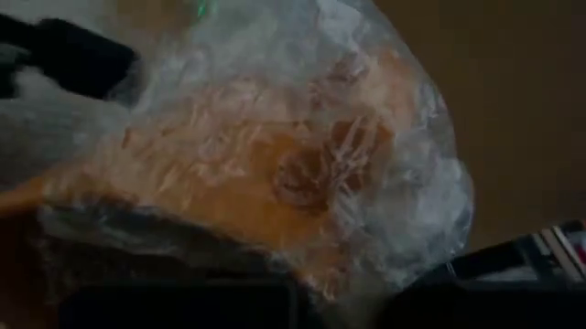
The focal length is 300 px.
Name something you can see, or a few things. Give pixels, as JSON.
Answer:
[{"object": "film", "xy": [275, 174]}]

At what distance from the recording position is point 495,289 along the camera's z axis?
3.4 centimetres

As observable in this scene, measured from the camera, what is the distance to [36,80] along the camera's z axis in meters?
0.185

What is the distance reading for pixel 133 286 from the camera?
34mm

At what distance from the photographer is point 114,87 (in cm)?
15.2
